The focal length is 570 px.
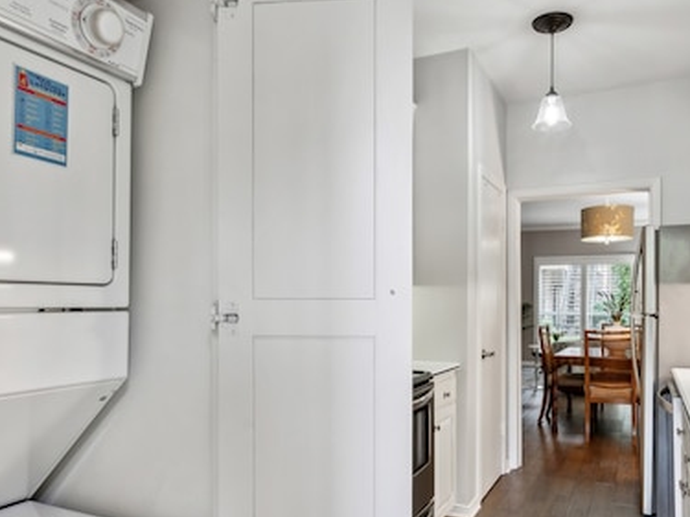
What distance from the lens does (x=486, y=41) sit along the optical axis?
3113mm

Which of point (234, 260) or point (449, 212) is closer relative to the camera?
point (234, 260)

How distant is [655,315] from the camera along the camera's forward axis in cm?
290

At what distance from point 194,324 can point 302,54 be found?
0.71 metres

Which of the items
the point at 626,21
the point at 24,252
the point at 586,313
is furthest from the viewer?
the point at 586,313

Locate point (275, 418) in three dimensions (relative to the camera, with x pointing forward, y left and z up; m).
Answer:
(1.37, 0.17, -0.39)

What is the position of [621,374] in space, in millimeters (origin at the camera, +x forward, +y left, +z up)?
(4805, -2456, -1030)

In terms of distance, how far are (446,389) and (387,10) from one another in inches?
81.2

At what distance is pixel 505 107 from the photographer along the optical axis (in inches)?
159

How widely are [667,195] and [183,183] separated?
10.2ft

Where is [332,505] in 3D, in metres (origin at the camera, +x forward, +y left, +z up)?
(1.33, 0.03, -0.60)

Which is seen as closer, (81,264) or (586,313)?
(81,264)

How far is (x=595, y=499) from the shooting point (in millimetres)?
3284

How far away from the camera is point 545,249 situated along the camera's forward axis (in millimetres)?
9188

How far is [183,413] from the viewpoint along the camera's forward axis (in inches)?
57.7

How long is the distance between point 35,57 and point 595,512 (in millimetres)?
3335

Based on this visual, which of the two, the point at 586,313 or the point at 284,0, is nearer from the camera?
the point at 284,0

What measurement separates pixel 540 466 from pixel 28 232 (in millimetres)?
3817

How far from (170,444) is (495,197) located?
9.34ft

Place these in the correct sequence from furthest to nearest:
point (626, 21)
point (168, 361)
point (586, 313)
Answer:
point (586, 313) → point (626, 21) → point (168, 361)

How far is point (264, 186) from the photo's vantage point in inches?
55.6

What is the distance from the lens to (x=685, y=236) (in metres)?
2.82

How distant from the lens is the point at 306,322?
137cm
